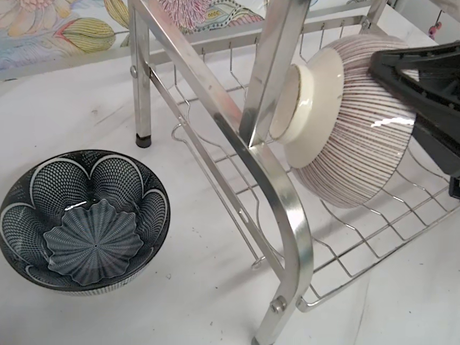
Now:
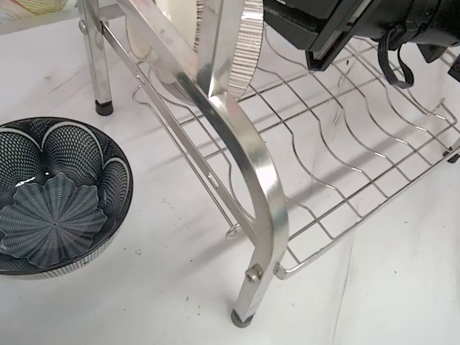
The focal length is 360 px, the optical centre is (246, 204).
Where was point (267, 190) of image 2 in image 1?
[295, 229]
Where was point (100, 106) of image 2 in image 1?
[140, 139]
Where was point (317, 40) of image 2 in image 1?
moved
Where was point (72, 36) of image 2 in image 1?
[117, 74]
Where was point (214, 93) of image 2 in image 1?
[255, 142]
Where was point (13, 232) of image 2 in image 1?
[60, 251]
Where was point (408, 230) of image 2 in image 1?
[424, 272]
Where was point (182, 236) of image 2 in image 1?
[209, 264]
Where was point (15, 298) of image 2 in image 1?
[57, 311]
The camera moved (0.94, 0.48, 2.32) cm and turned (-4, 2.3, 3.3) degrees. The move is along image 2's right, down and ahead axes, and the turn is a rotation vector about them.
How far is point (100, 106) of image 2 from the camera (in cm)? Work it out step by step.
Same point in image 1: (140, 139)
Lens distortion: small, but non-square pixels can throw off triangulation
Depth by eye ≈ 34.0 cm
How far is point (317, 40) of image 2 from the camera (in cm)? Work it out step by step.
Same point in image 1: it moved, so can't triangulate
Depth by eye ≈ 24.9 cm
